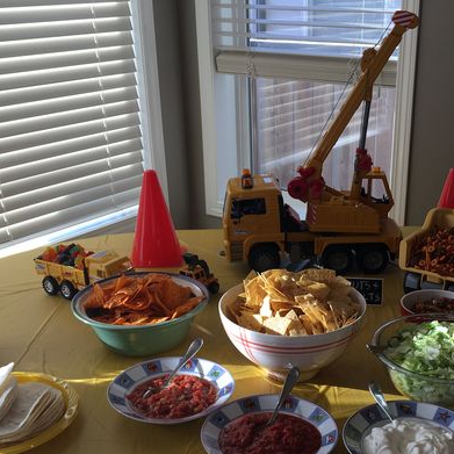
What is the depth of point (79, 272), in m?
1.77
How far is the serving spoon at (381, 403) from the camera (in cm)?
123.4
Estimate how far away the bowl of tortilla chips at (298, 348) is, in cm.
134.0
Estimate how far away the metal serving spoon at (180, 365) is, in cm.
137.1
